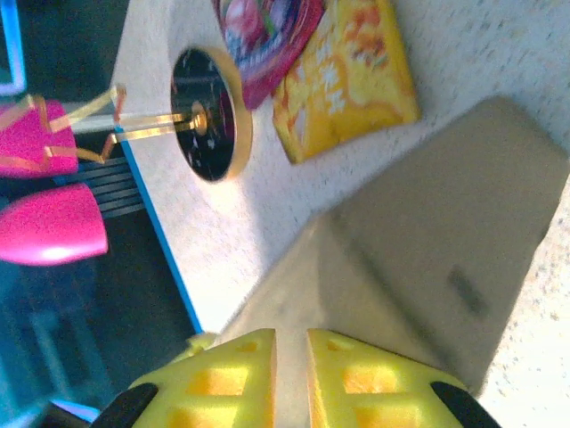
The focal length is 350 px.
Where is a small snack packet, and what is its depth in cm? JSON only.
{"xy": [347, 89], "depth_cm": 23.3}
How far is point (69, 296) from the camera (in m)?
0.63
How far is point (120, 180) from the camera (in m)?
0.74
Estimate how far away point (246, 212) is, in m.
0.43
